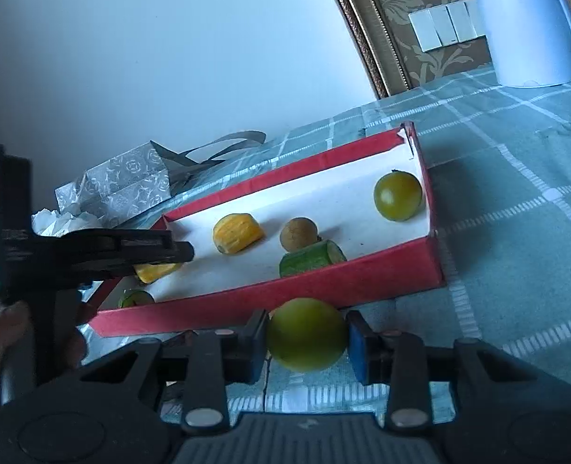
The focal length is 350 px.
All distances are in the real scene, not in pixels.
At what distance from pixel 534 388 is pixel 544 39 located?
49.7 centimetres

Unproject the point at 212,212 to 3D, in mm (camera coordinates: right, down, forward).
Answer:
(-88, -23, 415)

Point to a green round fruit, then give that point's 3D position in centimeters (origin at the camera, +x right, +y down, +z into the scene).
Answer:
[306,334], at (0.7, 3.6, 12.0)

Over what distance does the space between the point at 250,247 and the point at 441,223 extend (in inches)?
6.60

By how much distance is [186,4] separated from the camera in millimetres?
685

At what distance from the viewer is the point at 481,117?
348 mm

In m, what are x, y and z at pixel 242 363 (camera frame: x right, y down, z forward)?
(-0.012, 0.036, 0.090)

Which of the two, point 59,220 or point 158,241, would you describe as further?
point 59,220

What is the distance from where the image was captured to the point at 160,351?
8.5 centimetres

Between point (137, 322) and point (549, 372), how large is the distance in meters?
0.28

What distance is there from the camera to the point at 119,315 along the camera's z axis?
0.854 ft

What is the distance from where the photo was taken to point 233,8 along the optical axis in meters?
0.68

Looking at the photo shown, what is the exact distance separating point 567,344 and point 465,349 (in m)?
0.08

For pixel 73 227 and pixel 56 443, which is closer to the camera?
pixel 56 443

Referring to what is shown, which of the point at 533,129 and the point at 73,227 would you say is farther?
the point at 73,227

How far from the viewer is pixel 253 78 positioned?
2.490 feet

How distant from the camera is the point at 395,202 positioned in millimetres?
232

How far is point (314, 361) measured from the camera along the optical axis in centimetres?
12.0
